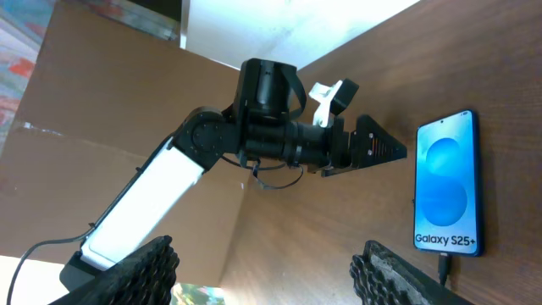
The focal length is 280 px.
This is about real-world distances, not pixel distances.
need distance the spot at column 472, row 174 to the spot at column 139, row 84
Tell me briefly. They're about 0.919m apart.
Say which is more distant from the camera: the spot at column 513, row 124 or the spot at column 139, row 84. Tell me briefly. My answer is the spot at column 139, row 84.
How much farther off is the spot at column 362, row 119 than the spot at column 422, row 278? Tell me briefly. Around 0.268m, I think.
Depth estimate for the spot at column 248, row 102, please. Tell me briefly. Estimated at 0.345m.
